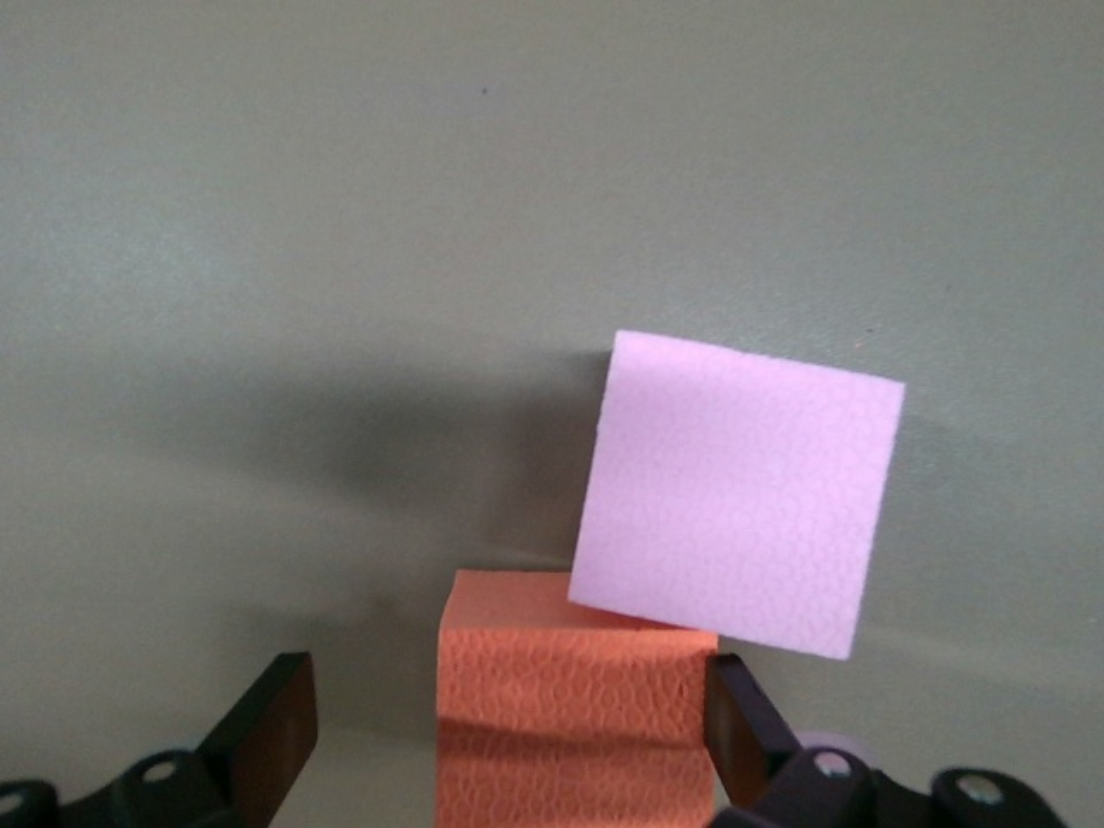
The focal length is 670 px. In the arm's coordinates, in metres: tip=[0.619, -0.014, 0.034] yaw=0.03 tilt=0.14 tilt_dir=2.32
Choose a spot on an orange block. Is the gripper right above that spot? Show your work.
Orange block: at (570, 706)
Where the gripper would land: (511, 659)
Offset right in the picture ≈ 0.015 m
Offset up in the picture ≈ -0.002 m
Picture right, in the arm's axes = (cos(yaw), sin(yaw)) = (cos(0.03), sin(0.03)) = (1.000, 0.030)
Picture up, in the arm's axes = (-sin(yaw), cos(yaw)) = (-0.030, 1.000)
Move = offset right × picture right + offset up × picture up = 0.015 × (1.000, 0.030) + (-0.002) × (-0.030, 1.000) = (0.015, -0.002) m
Goal = tip + move = (0.619, -0.014) + (0.015, -0.002) = (0.634, -0.016) m
Length of the move = √(0.015² + (-0.002)²) = 0.015 m
Lined up (within 0.02 m)? 0.015 < 0.02, so yes
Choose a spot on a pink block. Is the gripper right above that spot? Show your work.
Pink block: at (742, 464)
Where the gripper would land: (511, 659)
Offset right in the picture ≈ 0.052 m
Offset up in the picture ≈ 0.049 m
Picture right, in the arm's axes = (cos(yaw), sin(yaw)) = (cos(0.03), sin(0.03)) = (1.000, 0.030)
Picture up, in the arm's axes = (-sin(yaw), cos(yaw)) = (-0.030, 1.000)
Move = offset right × picture right + offset up × picture up = 0.052 × (1.000, 0.030) + 0.049 × (-0.030, 1.000) = (0.051, 0.051) m
Goal = tip + move = (0.619, -0.014) + (0.051, 0.051) = (0.670, 0.037) m
Length of the move = √(0.051² + 0.051²) = 0.072 m
Lined up (within 0.02 m)? 0.072 ≥ 0.02, so no
